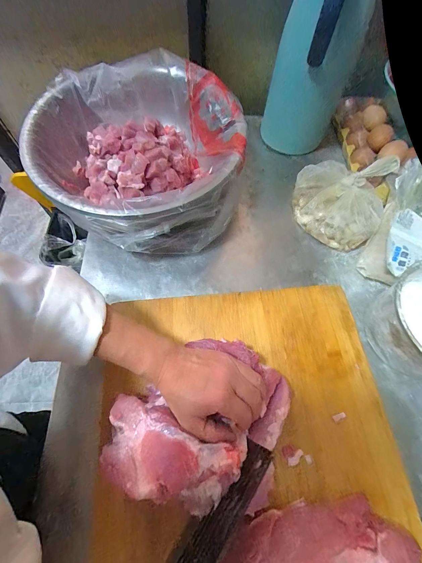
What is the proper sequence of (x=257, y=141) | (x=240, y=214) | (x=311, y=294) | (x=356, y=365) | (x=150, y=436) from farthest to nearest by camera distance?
(x=257, y=141), (x=240, y=214), (x=311, y=294), (x=356, y=365), (x=150, y=436)

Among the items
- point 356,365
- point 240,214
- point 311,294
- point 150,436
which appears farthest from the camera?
point 240,214

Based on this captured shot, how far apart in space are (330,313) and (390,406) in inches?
5.98

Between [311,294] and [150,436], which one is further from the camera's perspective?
[311,294]

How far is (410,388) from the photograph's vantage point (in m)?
0.378

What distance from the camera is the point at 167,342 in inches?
12.14

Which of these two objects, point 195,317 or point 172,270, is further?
point 172,270

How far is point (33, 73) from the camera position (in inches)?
23.44

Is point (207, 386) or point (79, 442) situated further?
point (79, 442)

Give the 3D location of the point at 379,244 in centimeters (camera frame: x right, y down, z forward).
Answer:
(29.6, -6.5, 45.6)

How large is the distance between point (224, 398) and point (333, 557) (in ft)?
0.582

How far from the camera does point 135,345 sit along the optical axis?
0.288m

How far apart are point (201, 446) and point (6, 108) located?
3.634 ft

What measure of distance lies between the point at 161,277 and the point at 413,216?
1.422ft

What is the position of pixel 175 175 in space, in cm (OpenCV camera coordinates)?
(-6.2, -18.6, 45.8)

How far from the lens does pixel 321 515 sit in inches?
10.96

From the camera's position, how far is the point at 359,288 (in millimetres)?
438

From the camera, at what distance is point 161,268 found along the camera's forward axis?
0.447 metres

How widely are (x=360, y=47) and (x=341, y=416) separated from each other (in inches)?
22.42

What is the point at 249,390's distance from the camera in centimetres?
28.4

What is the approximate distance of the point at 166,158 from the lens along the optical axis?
17.11 inches

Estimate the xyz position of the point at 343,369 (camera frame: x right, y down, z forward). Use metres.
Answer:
(0.184, 0.123, 0.362)

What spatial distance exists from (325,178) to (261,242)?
0.162 metres
